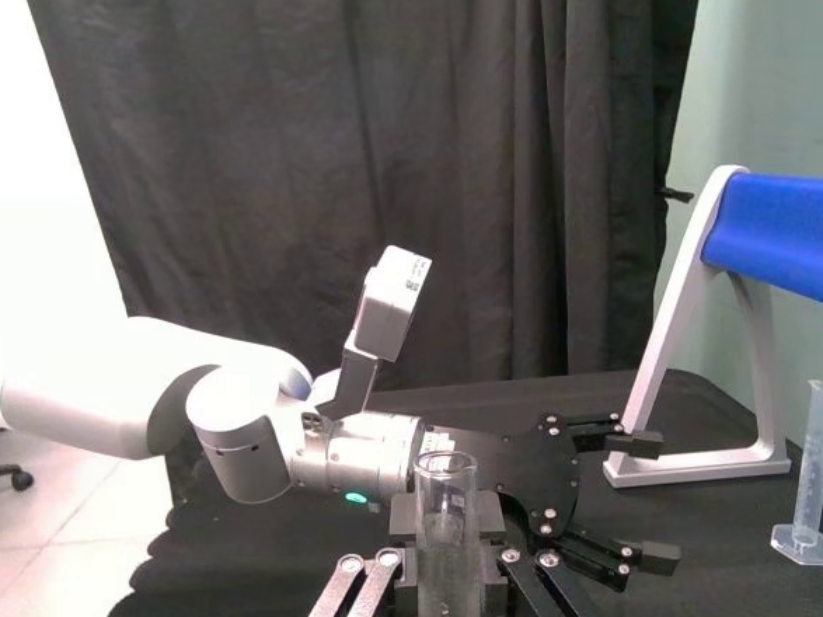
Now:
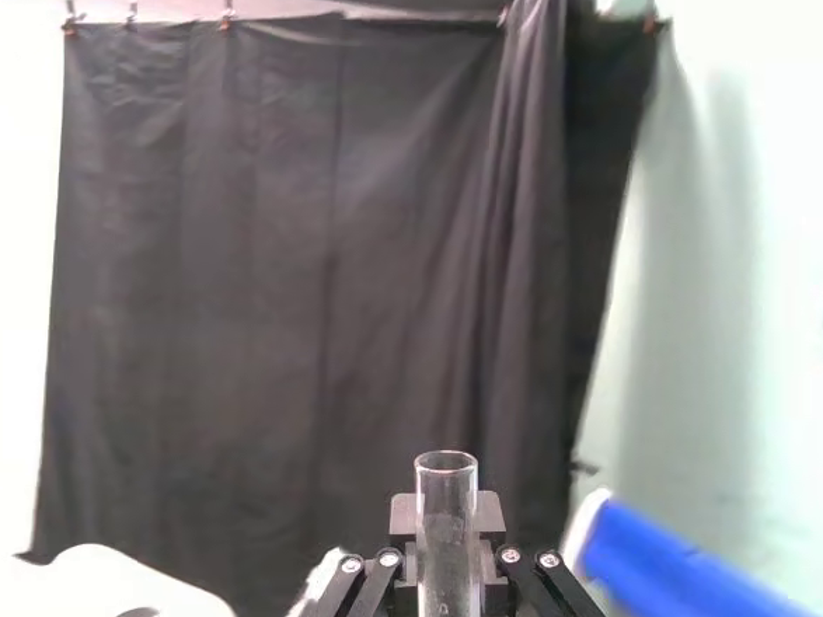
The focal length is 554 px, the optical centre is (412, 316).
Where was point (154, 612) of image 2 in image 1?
[216, 366]
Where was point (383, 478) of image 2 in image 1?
[456, 245]
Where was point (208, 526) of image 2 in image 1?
[292, 320]
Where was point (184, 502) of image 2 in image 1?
[264, 302]
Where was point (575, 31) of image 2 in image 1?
out of view
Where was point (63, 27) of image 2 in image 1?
out of view
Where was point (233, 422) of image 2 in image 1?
[290, 215]
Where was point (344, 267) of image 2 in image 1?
[368, 9]
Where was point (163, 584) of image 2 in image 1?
[224, 342]
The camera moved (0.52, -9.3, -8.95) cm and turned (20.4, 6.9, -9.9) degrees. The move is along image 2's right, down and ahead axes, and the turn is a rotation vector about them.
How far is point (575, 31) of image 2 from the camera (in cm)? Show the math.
Same point in image 1: out of view, so can't triangulate
Estimated depth ≈ 114.6 cm
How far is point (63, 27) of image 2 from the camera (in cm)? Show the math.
Same point in image 1: out of view, so can't triangulate
Estimated depth ≈ 132.4 cm
